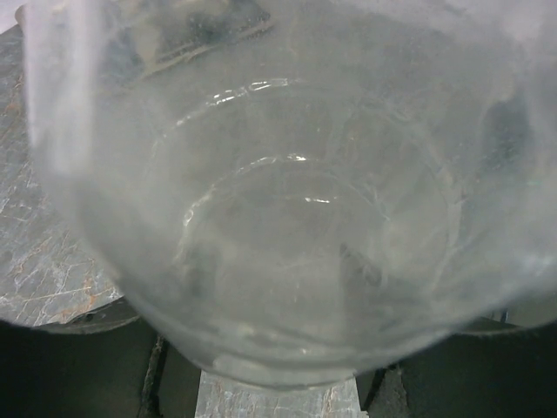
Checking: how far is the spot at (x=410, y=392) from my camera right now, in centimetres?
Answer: Approx. 7.6 cm
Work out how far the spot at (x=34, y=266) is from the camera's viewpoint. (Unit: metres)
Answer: Approx. 0.335 m
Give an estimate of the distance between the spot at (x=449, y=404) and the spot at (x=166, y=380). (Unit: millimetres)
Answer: Approx. 68 mm
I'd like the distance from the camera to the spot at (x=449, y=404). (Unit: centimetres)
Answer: Approx. 6.3 cm
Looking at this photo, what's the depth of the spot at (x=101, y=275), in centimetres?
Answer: Approx. 33.4 cm
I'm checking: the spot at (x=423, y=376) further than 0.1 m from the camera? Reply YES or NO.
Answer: NO
